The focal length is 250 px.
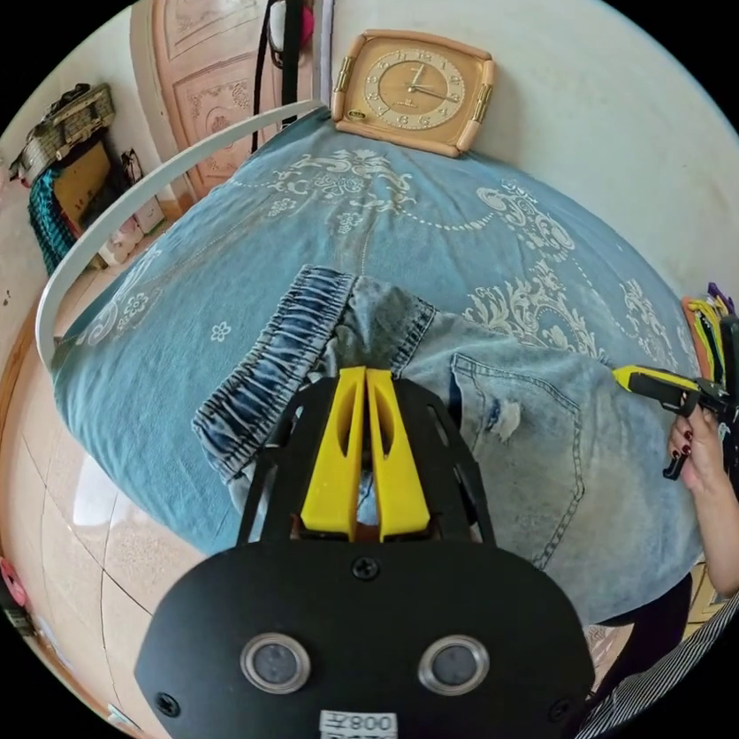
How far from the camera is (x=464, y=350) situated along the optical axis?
216 millimetres

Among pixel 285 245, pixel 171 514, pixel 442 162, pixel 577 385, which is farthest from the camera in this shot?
pixel 442 162

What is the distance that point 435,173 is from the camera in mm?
453

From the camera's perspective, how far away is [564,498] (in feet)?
0.629

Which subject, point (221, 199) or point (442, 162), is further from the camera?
point (442, 162)

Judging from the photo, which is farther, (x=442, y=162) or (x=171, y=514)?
(x=442, y=162)

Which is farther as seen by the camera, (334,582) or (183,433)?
(183,433)

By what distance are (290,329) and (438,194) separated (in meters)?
0.432

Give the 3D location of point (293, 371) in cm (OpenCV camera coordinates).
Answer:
(-5.5, 0.1, 17.7)

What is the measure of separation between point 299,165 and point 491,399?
0.572 metres

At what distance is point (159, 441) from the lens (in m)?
0.189

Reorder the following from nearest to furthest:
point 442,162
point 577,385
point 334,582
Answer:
1. point 334,582
2. point 577,385
3. point 442,162

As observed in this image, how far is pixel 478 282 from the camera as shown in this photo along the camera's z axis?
320 millimetres

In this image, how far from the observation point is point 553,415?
8.28 inches

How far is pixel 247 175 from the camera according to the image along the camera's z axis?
391 millimetres

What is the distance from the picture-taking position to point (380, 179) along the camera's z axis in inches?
16.28

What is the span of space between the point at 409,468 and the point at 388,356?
141 mm

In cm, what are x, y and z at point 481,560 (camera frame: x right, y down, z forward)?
(2.7, 4.5, 4.5)

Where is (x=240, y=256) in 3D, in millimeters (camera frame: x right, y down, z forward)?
(-174, -156, 294)

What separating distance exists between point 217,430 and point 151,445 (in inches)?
5.11

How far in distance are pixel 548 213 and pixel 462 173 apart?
23.9 cm

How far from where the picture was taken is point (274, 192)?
366 mm

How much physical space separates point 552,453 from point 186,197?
2.211 m
